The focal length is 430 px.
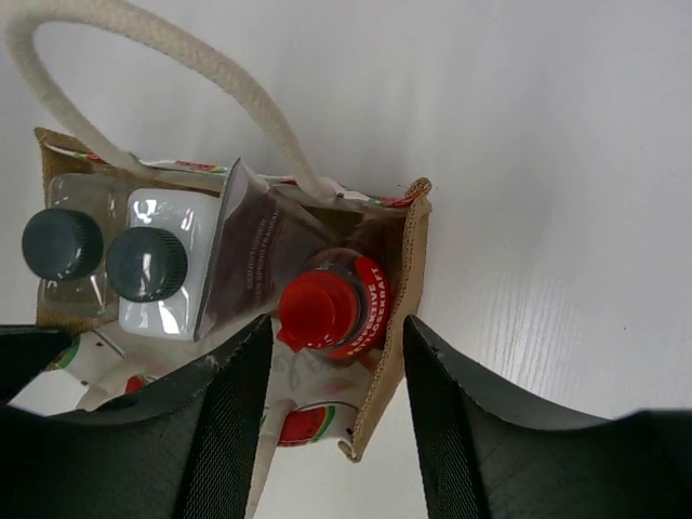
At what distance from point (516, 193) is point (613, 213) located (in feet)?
0.243

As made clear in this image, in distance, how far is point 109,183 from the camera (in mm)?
223

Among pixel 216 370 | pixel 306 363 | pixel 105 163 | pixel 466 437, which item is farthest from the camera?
pixel 306 363

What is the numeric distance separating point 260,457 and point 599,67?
1.189ft

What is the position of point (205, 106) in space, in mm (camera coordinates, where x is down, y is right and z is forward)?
(-140, -125, 377)

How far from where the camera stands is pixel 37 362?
0.757 ft

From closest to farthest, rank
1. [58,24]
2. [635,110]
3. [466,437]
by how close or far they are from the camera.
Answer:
[466,437], [635,110], [58,24]

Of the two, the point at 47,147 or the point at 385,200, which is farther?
the point at 47,147

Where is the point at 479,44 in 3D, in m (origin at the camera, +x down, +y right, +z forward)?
(-0.175, 0.107, 0.338)

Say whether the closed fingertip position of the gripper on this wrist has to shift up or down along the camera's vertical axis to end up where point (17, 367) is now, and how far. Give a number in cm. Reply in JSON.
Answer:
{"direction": "down", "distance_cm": 3.5}

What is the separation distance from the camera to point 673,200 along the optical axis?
12.45 inches

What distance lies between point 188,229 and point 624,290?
316 millimetres

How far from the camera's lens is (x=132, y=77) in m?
0.388

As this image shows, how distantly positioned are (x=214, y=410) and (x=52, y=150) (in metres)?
0.220

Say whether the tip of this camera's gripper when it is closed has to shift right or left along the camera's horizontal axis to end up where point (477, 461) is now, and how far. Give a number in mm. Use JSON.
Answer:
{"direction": "right", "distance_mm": 24}

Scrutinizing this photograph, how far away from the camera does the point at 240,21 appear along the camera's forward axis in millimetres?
371

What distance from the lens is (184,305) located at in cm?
20.8

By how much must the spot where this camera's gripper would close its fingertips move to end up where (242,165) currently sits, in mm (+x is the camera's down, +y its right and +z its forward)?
(-61, -39, 27)

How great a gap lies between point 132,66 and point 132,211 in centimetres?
25.0

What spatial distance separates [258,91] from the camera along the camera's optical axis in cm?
13.8

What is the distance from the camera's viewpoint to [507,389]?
0.280ft

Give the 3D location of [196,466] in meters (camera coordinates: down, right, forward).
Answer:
(0.035, -0.026, 0.072)

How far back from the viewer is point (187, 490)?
2.68 inches

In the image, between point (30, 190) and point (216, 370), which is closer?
point (216, 370)

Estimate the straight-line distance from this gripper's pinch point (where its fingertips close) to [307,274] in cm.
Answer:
2.3

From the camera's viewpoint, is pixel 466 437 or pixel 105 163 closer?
pixel 466 437

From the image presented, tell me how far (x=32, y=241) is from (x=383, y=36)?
295 millimetres
